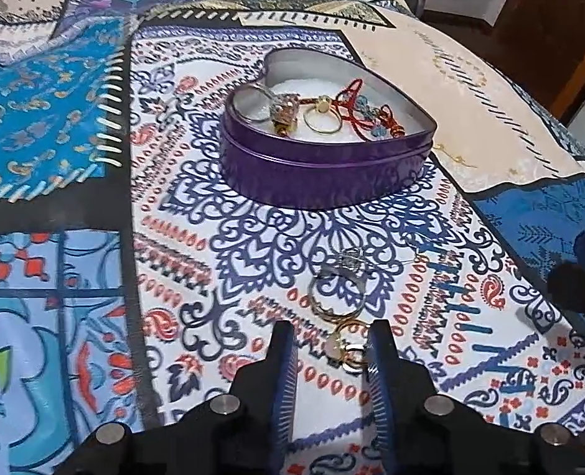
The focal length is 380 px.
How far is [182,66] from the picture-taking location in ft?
0.72

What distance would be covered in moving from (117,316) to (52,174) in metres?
0.09

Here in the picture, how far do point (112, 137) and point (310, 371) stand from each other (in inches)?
6.17

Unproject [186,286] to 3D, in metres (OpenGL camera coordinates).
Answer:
(-0.041, -0.019, -0.144)

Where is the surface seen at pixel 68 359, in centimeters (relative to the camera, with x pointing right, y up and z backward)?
(-8.5, -4.5, -12.0)

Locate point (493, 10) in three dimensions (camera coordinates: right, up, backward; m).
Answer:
(1.147, 1.352, -1.734)

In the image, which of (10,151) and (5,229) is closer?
(5,229)

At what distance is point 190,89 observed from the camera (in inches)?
8.15

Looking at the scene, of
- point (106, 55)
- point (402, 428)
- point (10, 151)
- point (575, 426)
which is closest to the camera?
point (402, 428)

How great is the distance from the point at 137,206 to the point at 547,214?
221 mm

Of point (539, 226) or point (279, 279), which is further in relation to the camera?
point (539, 226)

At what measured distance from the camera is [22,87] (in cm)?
20.9

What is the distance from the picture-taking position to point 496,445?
0.06 meters

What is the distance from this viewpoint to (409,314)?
0.14m

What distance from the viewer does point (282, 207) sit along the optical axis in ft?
0.55

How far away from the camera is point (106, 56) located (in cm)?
23.7

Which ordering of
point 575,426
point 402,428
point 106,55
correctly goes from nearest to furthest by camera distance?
1. point 402,428
2. point 575,426
3. point 106,55

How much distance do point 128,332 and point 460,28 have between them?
2301 mm

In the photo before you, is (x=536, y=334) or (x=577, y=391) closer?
(x=577, y=391)

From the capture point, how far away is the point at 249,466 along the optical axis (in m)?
0.07

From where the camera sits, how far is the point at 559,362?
0.12 meters

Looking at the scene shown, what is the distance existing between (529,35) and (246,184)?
84.01 inches

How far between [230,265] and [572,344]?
14.4cm
